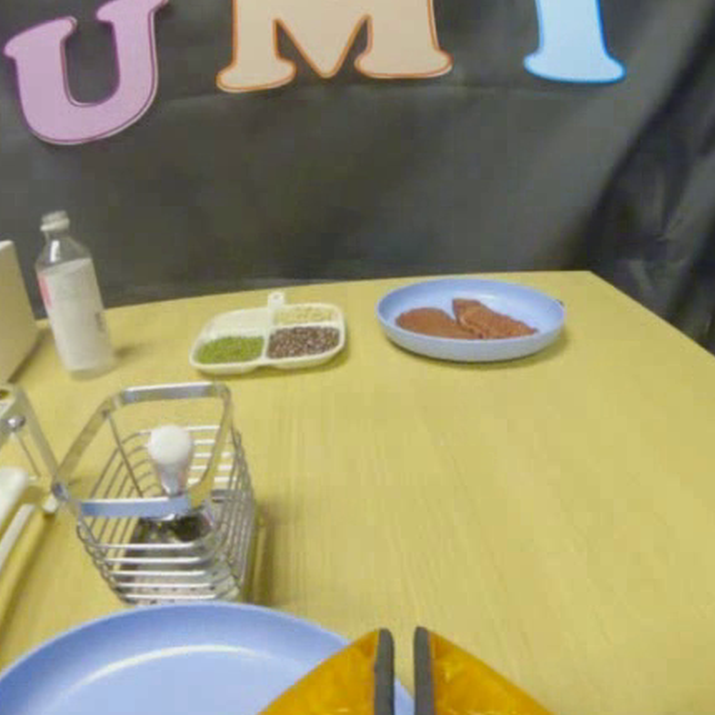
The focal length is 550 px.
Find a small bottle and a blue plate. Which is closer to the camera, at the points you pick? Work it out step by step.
Small bottle: pixel (72, 300), depth ≈ 46.4 cm
Blue plate: pixel (501, 295), depth ≈ 61.3 cm
Compare the depths: 46.4 < 61.3
Answer: small bottle
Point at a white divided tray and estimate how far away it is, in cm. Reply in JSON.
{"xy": [278, 316], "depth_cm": 60.6}
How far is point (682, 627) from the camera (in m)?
0.253
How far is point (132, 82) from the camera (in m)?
0.582
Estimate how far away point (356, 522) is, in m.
0.335
